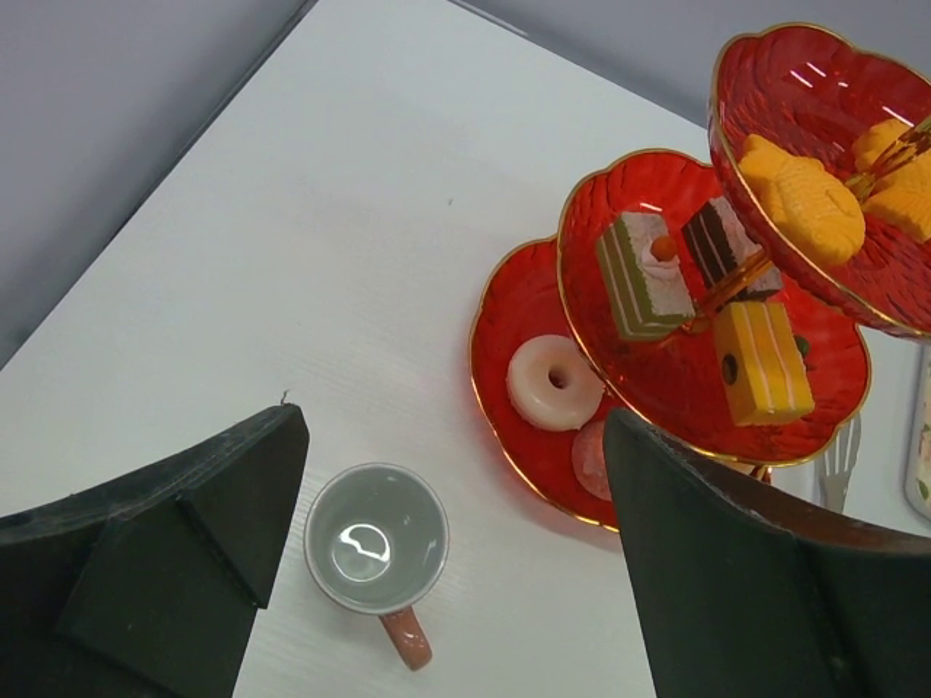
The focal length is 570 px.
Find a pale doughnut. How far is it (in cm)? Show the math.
Location: (554, 388)
Edges: (524, 345), (580, 426)
Apparent span = √((580 - 524)² + (426 - 345)²) = 98 px
Physical span ≈ 6.8 cm
Distance from the camera = focal length · physical span / apparent span = 570 · 6.8 / 98 = 39.6 cm
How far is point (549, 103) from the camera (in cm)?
55.4
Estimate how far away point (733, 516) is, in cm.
7.8
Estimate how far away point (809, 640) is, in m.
0.060
